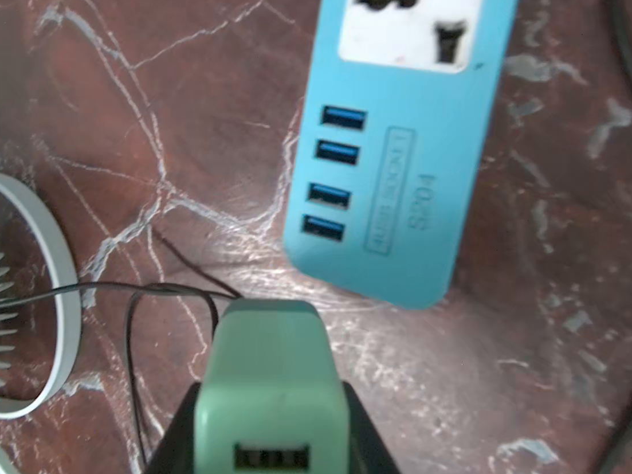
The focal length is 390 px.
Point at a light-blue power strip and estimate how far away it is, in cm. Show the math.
Pixel: (393, 125)
Opposite edges: (315, 39), (496, 82)
Size in pixels = √((496 - 315)² + (82 - 39)²) = 186 px
True size ≈ 4.9 cm
Depth = focal length · true size / size in pixels = 390 · 4.9 / 186 = 10.3 cm
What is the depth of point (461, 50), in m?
0.099
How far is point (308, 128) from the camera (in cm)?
11.6
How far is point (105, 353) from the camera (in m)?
0.198
